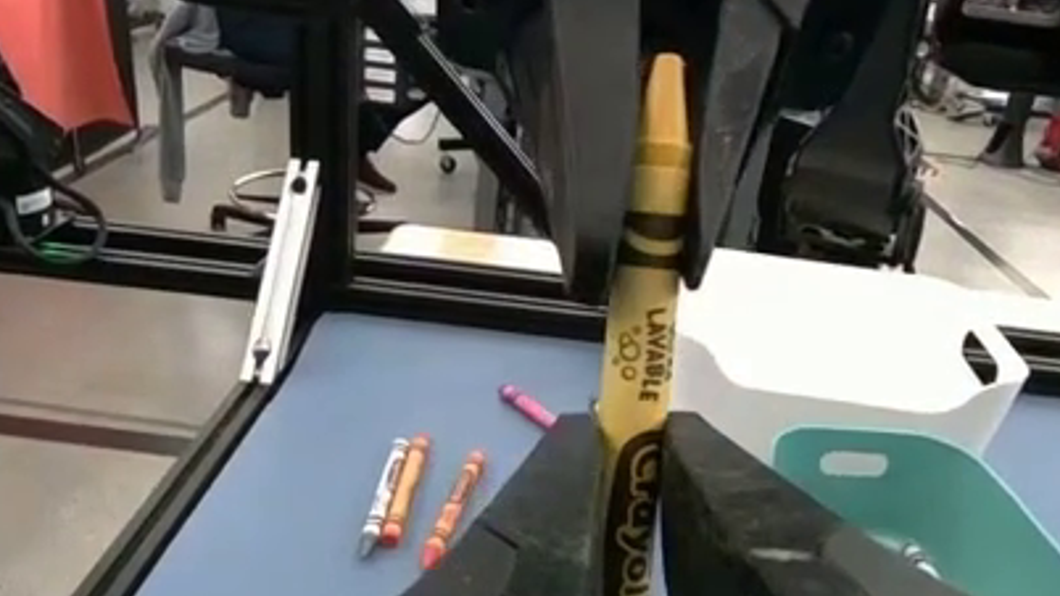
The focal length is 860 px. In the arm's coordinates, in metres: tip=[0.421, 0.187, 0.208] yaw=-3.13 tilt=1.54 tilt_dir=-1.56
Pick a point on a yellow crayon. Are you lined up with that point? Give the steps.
Yellow crayon: at (636, 391)
Where the gripper would land, going straight down: (622, 468)
Gap right in the picture ≈ -0.001 m
Gap up in the picture ≈ -0.005 m (as if seen from straight overhead; perspective puts the point's pixel above the landing spot)
Picture right, in the arm's axes = (cos(yaw), sin(yaw)) = (cos(-3.13), sin(-3.13)) = (-1.000, -0.012)
Picture up, in the arm's axes = (-sin(yaw), cos(yaw)) = (0.012, -1.000)
Move = gap right × picture right + gap up × picture up = -0.001 × (-1.000, -0.012) + (-0.005) × (0.012, -1.000) = (0.001, 0.005) m
Target = tip + move = (0.421, 0.187) + (0.001, 0.005) = (0.422, 0.192) m
Length of the move = √(0.001² + 0.005²) = 0.005 m
Lined up (within 0.02 m)? 0.005 < 0.02, so yes
